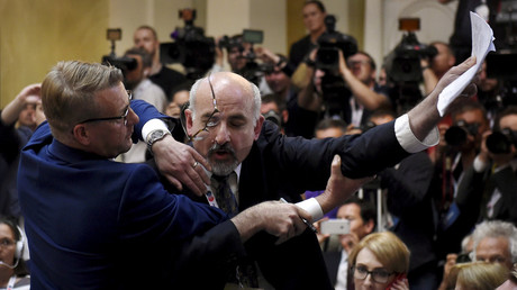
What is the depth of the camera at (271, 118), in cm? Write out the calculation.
Edges: (262, 113), (282, 124)
True size ≈ 13.0 cm
Size in pixels = sqrt((282 - 262)^2 + (124 - 113)^2) = 23 px
Focal length ≈ 1000 px
Distance from the camera = focal length * true size / size in pixels = 1000 * 13.0 / 23 = 565.2 cm
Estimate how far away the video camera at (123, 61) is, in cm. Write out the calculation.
Edges: (107, 28), (129, 72)
True size ≈ 34.6 cm
Size in pixels = sqrt((129 - 107)^2 + (72 - 28)^2) = 49 px
Distance from the camera = focal length * true size / size in pixels = 1000 * 34.6 / 49 = 706.1 cm
